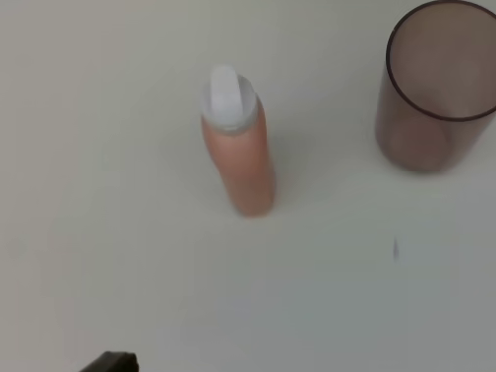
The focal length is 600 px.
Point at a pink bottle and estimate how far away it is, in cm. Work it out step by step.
Location: (233, 119)
Edge pixels: (206, 146), (266, 136)
Apparent span = √((266 - 206)² + (146 - 136)²) = 61 px
True span ≈ 3.1 cm
Depth = focal length · true span / apparent span = 600 · 3.1 / 61 = 30.5 cm
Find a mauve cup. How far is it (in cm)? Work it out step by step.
Location: (453, 71)
Edge pixels: (436, 170), (463, 1)
Apparent span = √((463 - 436)² + (170 - 1)²) = 171 px
True span ≈ 10.6 cm
Depth = focal length · true span / apparent span = 600 · 10.6 / 171 = 37.2 cm
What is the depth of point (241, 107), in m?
0.288
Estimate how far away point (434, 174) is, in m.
0.396
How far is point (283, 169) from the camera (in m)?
0.397
